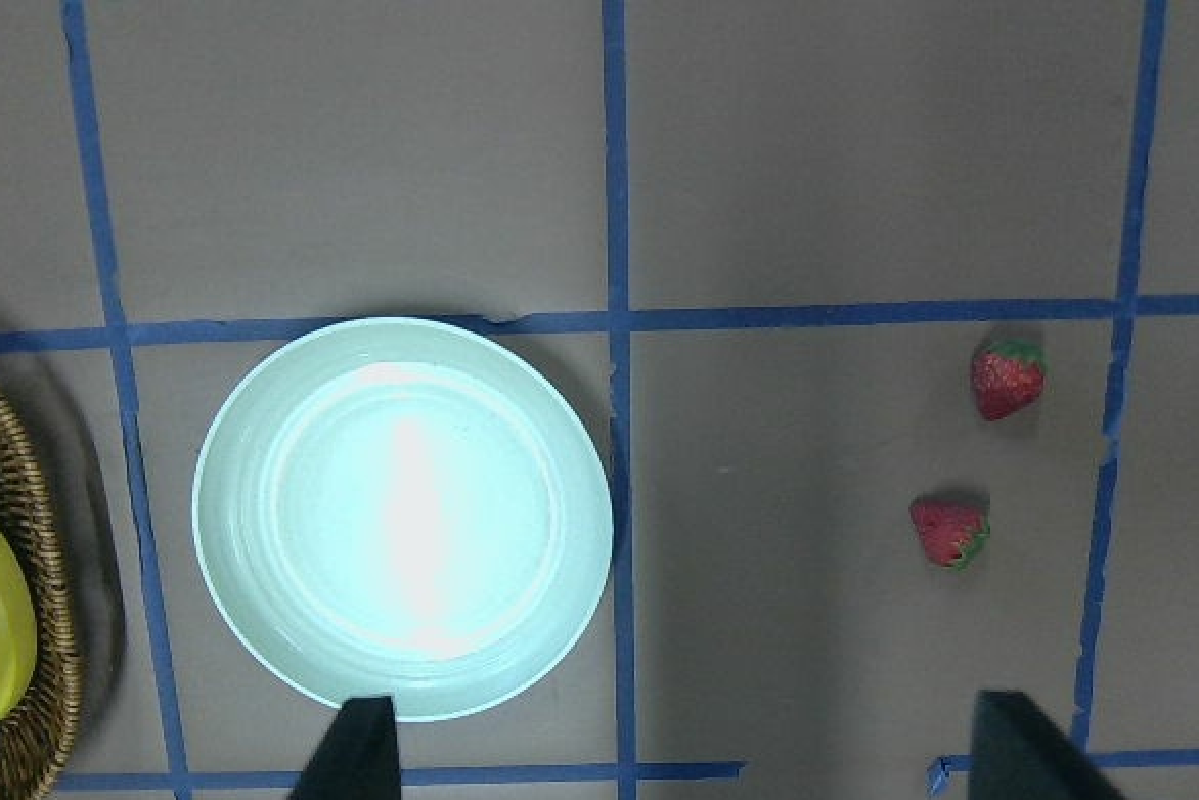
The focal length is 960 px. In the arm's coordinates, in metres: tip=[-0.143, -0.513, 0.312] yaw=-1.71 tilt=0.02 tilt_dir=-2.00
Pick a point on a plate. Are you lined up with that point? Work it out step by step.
Plate: pixel (404, 500)
Where the gripper would land: (641, 433)
Error right in the image ≈ -0.115 m
Error up in the image ≈ -0.029 m
Image right, in the arm's axes = (cos(yaw), sin(yaw)) = (cos(-1.71), sin(-1.71)) = (-0.139, -0.990)
Image up, in the arm's axes = (-sin(yaw), cos(yaw)) = (0.990, -0.139)
Move = error right × image right + error up × image up = -0.115 × (-0.139, -0.990) + (-0.029) × (0.990, -0.139) = (-0.013, 0.118) m
Target = tip + move = (-0.143, -0.513) + (-0.013, 0.118) = (-0.156, -0.395) m
Distance to move = √((-0.013)² + 0.118²) = 0.119 m
Lined up (within 0.02 m)? 0.119 ≥ 0.02, so no
